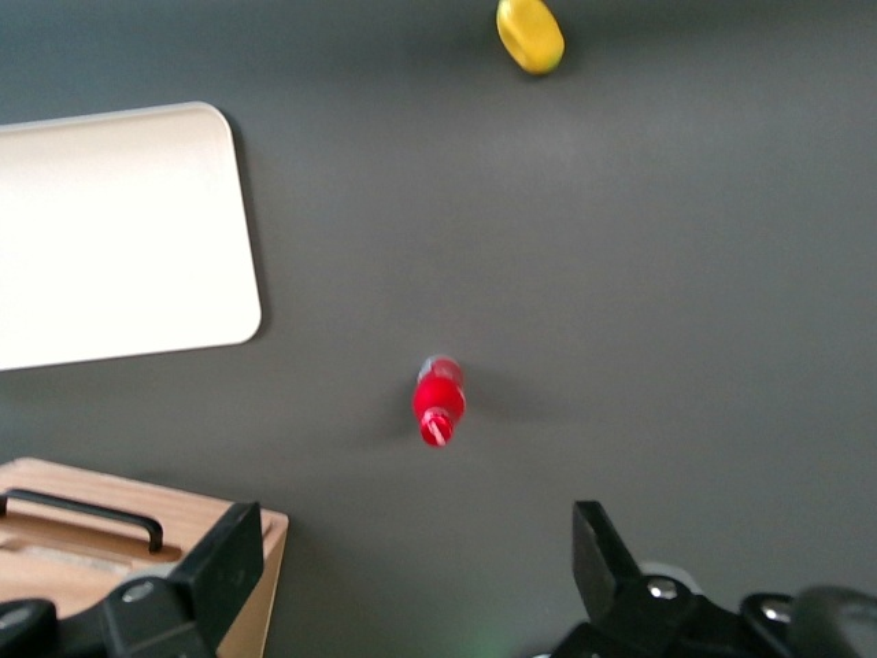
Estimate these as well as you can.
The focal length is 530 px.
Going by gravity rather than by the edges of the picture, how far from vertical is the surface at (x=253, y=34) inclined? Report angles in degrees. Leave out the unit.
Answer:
90
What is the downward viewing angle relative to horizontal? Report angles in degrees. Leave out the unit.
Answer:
82
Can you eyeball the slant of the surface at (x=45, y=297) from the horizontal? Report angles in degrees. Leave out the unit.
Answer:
1
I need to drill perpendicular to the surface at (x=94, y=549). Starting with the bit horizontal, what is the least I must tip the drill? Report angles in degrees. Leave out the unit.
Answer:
7
